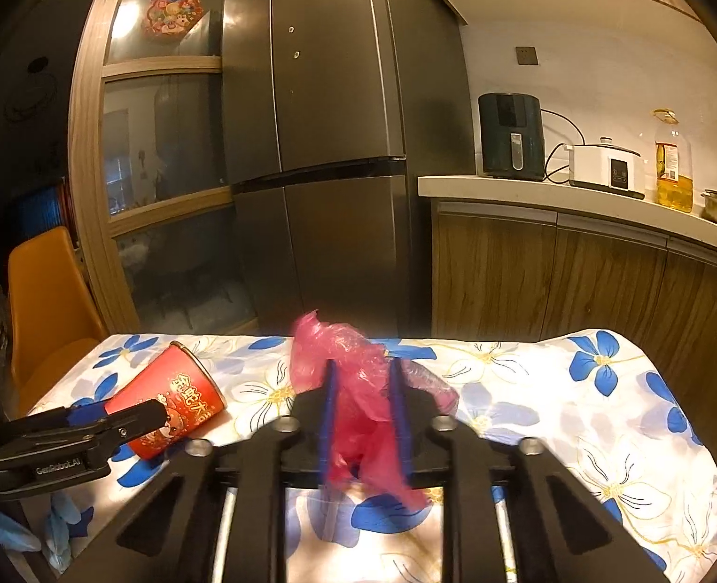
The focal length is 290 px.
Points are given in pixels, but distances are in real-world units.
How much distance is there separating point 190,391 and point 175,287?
3.245 ft

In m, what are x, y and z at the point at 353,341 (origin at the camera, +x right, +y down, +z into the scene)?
(-0.002, 0.025, 0.142)

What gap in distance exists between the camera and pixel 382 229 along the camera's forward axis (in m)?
0.655

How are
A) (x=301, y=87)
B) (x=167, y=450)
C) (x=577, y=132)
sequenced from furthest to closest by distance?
1. (x=577, y=132)
2. (x=301, y=87)
3. (x=167, y=450)

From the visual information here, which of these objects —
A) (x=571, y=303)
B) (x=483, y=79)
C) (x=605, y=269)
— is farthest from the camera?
(x=483, y=79)

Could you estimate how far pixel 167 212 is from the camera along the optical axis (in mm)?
857

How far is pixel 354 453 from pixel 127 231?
103.7 centimetres

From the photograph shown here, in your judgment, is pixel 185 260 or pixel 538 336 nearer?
pixel 538 336

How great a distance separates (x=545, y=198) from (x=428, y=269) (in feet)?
1.227

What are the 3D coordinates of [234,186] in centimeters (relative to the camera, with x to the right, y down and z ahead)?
(-47.6, -40.4, 99.2)

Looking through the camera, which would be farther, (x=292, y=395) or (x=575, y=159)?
(x=575, y=159)

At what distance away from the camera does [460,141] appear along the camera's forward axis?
88.3cm

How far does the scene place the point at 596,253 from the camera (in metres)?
0.477

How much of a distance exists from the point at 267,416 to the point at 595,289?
68.7 centimetres

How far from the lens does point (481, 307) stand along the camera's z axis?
0.709 meters

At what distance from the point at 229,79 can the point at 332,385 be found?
1.162 m

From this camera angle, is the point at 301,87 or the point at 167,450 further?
the point at 301,87

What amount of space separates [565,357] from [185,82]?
137.8 centimetres

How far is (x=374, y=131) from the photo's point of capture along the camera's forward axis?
0.566m

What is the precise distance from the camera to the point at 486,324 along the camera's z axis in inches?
28.19

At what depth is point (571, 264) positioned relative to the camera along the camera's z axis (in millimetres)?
524

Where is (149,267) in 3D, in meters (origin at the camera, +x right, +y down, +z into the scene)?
(-0.761, -0.091, 0.855)

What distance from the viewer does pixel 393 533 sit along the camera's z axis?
0.113 m
